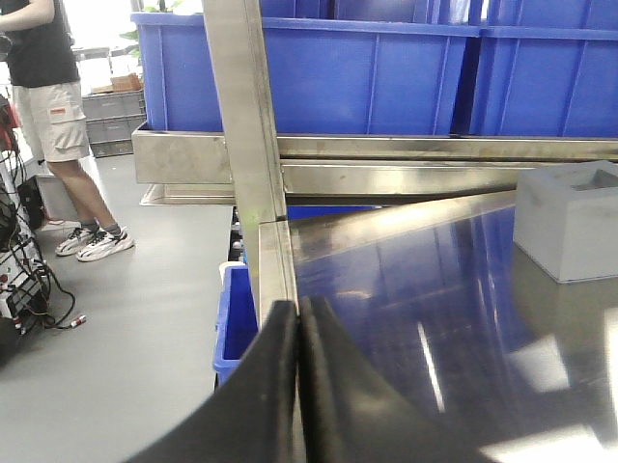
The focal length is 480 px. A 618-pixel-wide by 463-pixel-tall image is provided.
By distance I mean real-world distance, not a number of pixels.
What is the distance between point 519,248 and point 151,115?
51.6 centimetres

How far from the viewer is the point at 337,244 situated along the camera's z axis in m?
0.54

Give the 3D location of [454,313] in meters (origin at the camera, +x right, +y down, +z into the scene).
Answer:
(0.127, 0.085, 0.396)

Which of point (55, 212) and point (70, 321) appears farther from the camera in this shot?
point (55, 212)

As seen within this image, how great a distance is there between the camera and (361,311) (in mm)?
412

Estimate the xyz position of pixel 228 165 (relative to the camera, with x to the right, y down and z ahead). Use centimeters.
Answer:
(-9.8, -6.2, 65.1)

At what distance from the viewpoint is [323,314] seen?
0.11 metres

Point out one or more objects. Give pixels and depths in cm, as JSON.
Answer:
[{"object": "person", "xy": [49, 87], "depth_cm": 208.7}]

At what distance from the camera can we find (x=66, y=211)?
2.69 meters

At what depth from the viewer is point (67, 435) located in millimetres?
1337

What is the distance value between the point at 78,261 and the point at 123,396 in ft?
3.49

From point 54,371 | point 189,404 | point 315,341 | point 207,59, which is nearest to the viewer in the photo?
point 315,341

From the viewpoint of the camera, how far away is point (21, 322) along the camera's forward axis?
1.73 meters

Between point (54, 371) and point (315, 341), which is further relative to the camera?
point (54, 371)

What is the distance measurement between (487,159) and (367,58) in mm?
225

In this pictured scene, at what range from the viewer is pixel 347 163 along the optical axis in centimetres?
64.8

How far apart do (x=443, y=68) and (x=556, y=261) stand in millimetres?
362

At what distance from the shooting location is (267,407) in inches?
2.83
